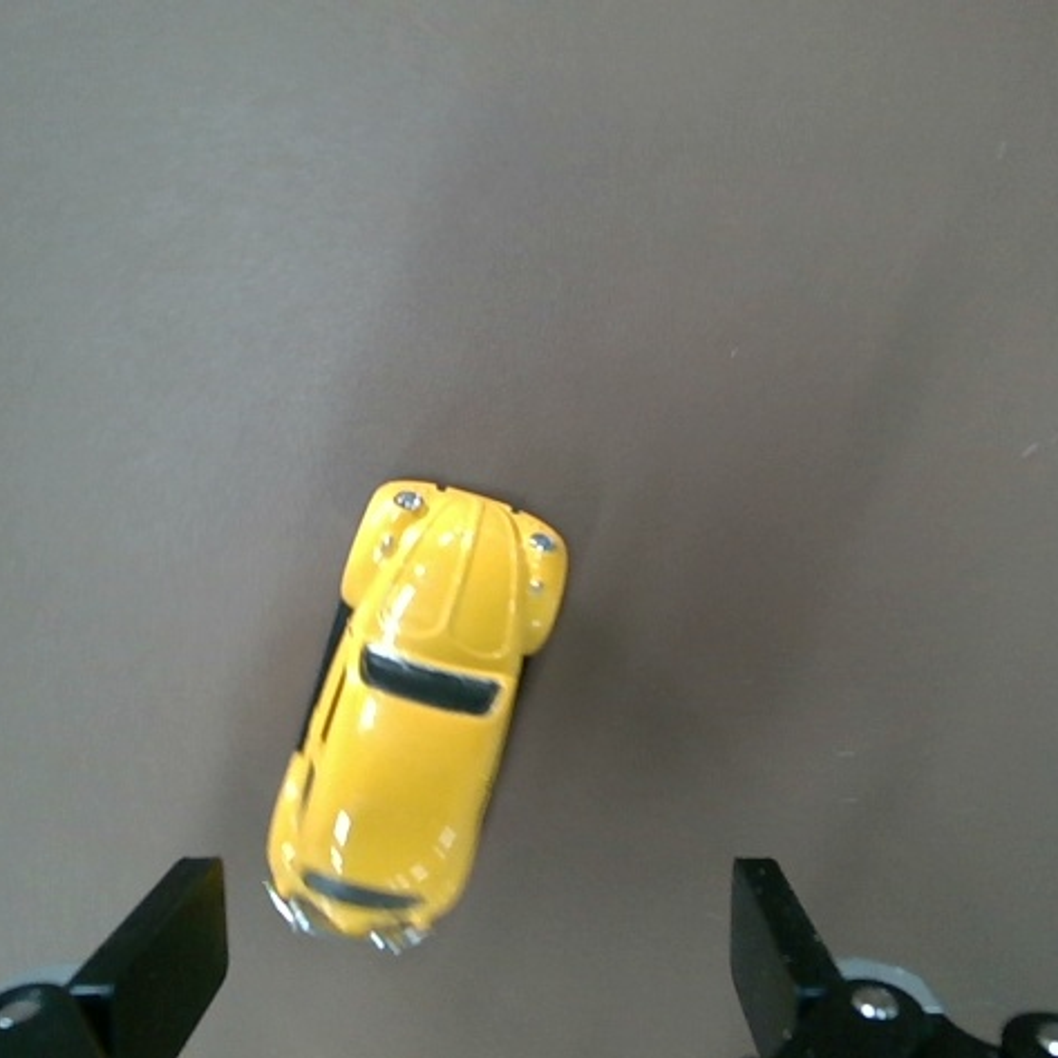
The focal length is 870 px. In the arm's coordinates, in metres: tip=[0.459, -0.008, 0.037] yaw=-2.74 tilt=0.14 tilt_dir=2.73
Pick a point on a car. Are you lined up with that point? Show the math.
Car: pixel (417, 716)
Where the gripper would land: (477, 824)
Error right in the image ~ -0.012 m
Error up in the image ~ 0.026 m
Image right, in the arm's axes = (cos(yaw), sin(yaw)) = (cos(-2.74), sin(-2.74)) = (-0.920, -0.391)
Image up, in the arm's axes = (-sin(yaw), cos(yaw)) = (0.391, -0.920)
Move = error right * image right + error up * image up = -0.012 * (-0.920, -0.391) + 0.026 * (0.391, -0.920) = (0.021, -0.019) m
Target = tip + move = (0.459, -0.008) + (0.021, -0.019) = (0.480, -0.027) m
Distance to move = sqrt(0.021**2 + (-0.019)**2) = 0.028 m
Lined up (within 0.02 m)? 0.028 >= 0.02, so no
